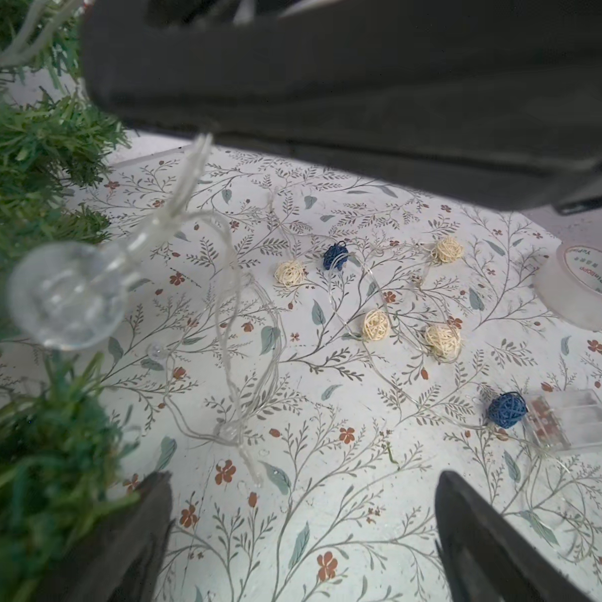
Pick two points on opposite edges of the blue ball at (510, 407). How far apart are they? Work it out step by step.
Real span ≈ 3.2 cm
Opposite edges: (492, 421), (523, 398)
Apparent span = √((523 − 492)² + (421 − 398)²) = 39 px
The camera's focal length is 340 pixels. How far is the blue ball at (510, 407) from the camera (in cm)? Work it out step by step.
Distance = focal length × real span ÷ apparent span = 340 × 3.2 ÷ 39 = 27.9 cm
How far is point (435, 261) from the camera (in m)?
0.430
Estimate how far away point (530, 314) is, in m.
0.395
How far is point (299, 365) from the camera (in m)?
0.324
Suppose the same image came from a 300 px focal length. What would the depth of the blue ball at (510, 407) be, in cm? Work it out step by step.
Distance = focal length × real span ÷ apparent span = 300 × 3.2 ÷ 39 = 24.6 cm
